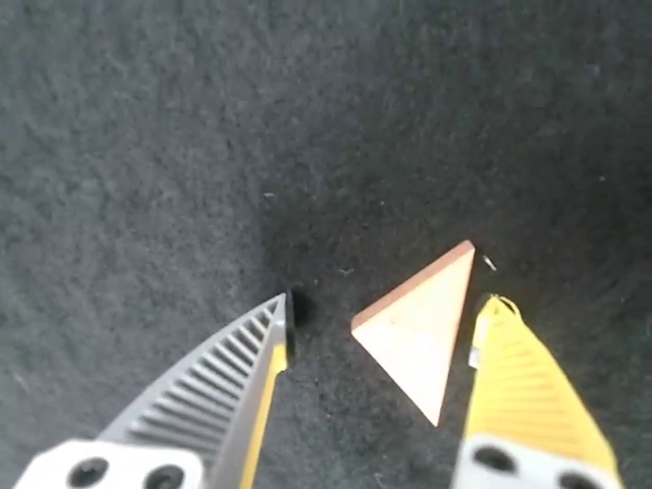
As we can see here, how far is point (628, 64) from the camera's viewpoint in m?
0.09

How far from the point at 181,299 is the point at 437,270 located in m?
0.06

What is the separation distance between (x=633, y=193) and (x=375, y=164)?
0.187ft

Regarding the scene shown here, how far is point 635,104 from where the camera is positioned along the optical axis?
0.10 metres

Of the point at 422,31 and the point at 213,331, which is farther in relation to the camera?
the point at 213,331

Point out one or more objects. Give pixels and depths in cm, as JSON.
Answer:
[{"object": "small pale triangle", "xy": [420, 332], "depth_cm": 11.5}]

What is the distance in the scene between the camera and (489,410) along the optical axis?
86 millimetres

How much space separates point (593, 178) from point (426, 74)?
44mm

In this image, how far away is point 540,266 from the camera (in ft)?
0.36

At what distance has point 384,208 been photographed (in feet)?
0.35

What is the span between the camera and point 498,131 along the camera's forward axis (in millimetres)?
99

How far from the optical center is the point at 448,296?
11.1 cm

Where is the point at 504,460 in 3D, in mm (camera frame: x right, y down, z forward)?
(30, 35, 73)

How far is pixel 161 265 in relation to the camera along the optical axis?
116 millimetres

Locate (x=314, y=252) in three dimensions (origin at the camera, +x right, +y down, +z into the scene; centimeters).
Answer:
(0.0, 0.3, 11.2)

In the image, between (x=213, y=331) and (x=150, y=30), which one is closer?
(x=150, y=30)

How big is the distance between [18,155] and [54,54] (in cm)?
2.5
